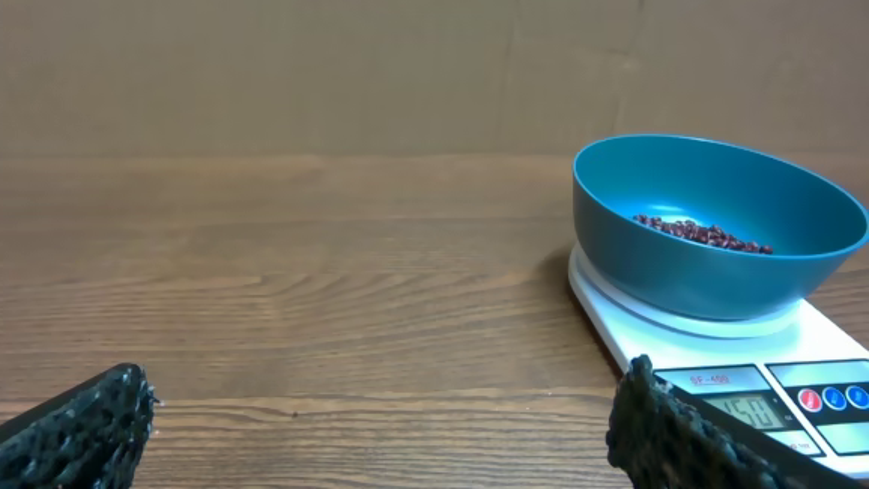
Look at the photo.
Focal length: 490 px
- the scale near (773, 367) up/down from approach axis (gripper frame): down 0.13m
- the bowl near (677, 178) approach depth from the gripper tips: 0.29m
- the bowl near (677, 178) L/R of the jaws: right
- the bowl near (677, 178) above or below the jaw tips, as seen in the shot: above
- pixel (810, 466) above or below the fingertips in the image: below
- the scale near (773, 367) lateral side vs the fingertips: right
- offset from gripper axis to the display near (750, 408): right 0.20m, down 0.14m
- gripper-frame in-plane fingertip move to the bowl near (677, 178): right 0.23m, down 0.07m
